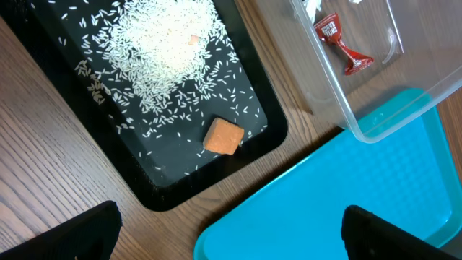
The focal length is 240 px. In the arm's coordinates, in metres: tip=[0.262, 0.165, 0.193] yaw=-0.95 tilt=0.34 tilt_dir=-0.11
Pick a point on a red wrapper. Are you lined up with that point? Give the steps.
Red wrapper: at (328, 27)
Going straight down, the gripper lands at: (193, 125)
Offset right in the image ~ 0.158 m
Offset up in the image ~ 0.117 m
Image right, in the arm's axes = (cos(yaw), sin(yaw)) = (cos(-0.95), sin(-0.95)) = (0.582, -0.813)
Image up, in the arm's axes = (-sin(yaw), cos(yaw)) = (0.813, 0.582)
Move = offset right * image right + offset up * image up = 0.158 * (0.582, -0.813) + 0.117 * (0.813, 0.582) = (0.187, -0.060) m
Goal = tip + move = (0.262, 0.165) + (0.187, -0.060) = (0.449, 0.105) m
Length of the move = sqrt(0.187**2 + (-0.060)**2) = 0.196 m
Lined up (within 0.02 m)? 0.196 >= 0.02, so no
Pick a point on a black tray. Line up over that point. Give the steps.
Black tray: at (162, 177)
Going straight down, the gripper lands at: (193, 125)
Offset right in the image ~ -0.039 m
Offset up in the image ~ -0.064 m
Image right, in the arm's axes = (cos(yaw), sin(yaw)) = (cos(-0.95), sin(-0.95)) = (0.582, -0.813)
Image up, in the arm's axes = (-sin(yaw), cos(yaw)) = (0.813, 0.582)
Move = offset right * image right + offset up * image up = -0.039 * (0.582, -0.813) + (-0.064) * (0.813, 0.582) = (-0.075, -0.006) m
Goal = tip + move = (0.262, 0.165) + (-0.075, -0.006) = (0.187, 0.159) m
Length of the move = sqrt((-0.075)**2 + (-0.006)**2) = 0.075 m
Lined up before the move (within 0.02 m)? 0.075 >= 0.02, so no
